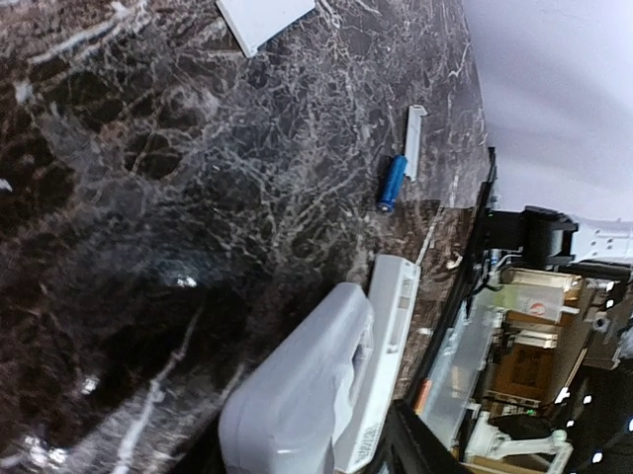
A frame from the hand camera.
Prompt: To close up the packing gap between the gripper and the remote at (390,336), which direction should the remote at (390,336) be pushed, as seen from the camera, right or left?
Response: left

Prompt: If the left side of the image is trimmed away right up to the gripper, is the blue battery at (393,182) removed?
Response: no

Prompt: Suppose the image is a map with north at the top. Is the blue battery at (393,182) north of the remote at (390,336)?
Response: yes

